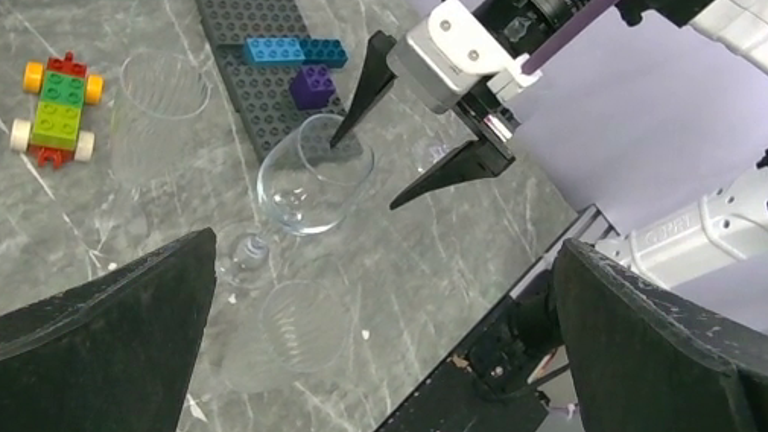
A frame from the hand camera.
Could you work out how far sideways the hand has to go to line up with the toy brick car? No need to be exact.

left: 288 mm

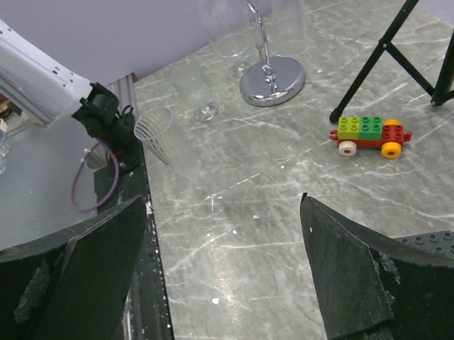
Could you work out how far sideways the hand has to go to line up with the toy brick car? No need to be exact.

right: 197 mm

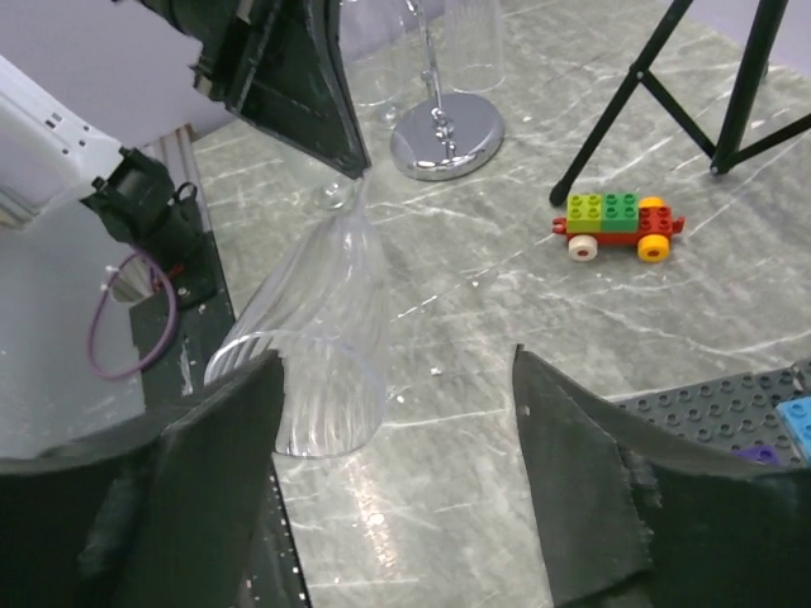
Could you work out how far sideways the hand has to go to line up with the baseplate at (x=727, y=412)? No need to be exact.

right: 243 mm

